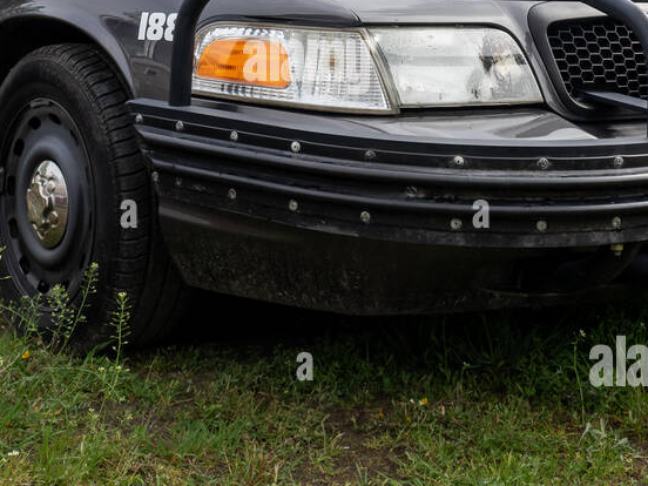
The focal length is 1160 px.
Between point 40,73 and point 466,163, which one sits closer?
point 466,163

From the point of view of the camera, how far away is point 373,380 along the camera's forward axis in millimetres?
2899

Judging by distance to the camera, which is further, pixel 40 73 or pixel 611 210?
pixel 40 73

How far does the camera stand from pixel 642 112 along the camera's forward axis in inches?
96.0

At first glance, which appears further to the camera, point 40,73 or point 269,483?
point 40,73

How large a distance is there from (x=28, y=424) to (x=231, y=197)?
70cm

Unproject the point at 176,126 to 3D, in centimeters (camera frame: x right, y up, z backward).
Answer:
(-32, 25, -248)

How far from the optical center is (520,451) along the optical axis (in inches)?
101

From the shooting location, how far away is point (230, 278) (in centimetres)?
256

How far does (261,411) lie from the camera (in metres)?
2.76

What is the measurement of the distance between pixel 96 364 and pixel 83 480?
500mm

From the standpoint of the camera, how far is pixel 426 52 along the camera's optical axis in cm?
242

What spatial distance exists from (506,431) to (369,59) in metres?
0.89

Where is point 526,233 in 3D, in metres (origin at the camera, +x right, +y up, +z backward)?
(0.38, 0.02, -2.21)

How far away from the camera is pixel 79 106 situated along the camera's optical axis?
2.80 meters

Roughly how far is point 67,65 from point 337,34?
81cm

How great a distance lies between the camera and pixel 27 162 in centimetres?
305

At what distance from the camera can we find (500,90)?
2444mm

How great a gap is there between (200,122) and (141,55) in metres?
0.33

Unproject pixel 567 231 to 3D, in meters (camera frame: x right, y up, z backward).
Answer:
(0.46, 0.02, -2.22)

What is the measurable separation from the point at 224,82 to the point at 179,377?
812 mm
